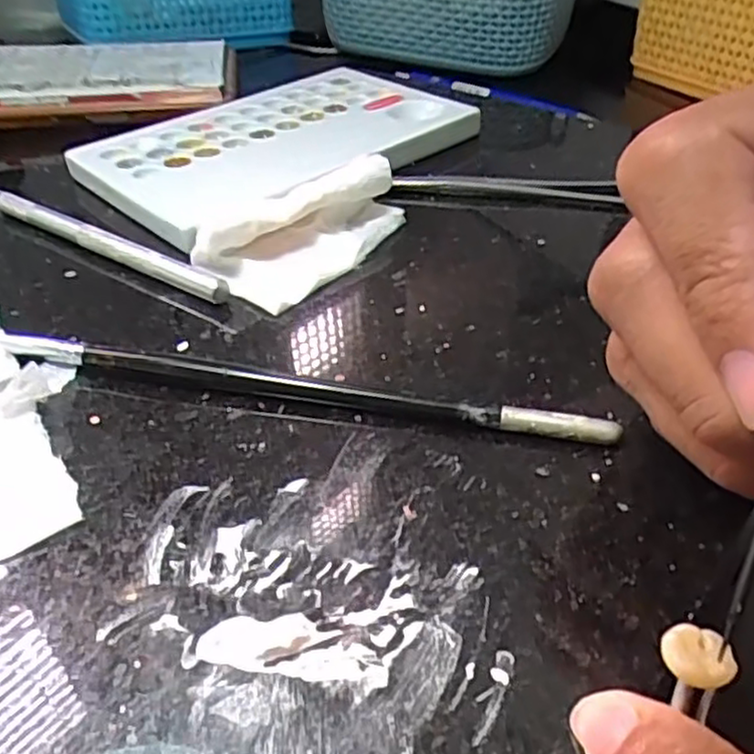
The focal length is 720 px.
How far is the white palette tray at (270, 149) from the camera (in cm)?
30.9
